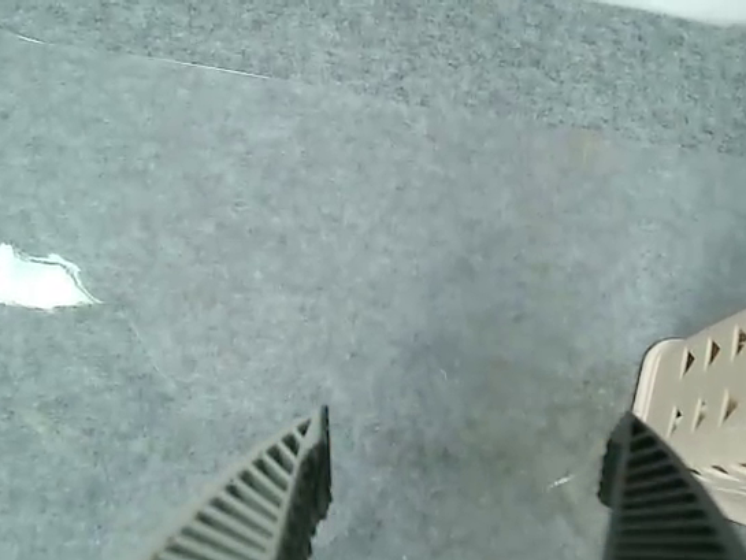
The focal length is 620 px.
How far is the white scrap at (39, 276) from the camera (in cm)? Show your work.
Actual span ≈ 2.3 cm
Endpoints: (38, 308), (40, 256)
Span in pixels = √((40 - 38)² + (308 - 256)²) = 52 px
Depth = focal length · actual span / span in pixels = 620 · 2.3 / 52 = 27.4 cm
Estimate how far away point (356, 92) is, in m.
0.319
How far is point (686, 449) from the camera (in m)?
0.244
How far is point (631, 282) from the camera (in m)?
0.306
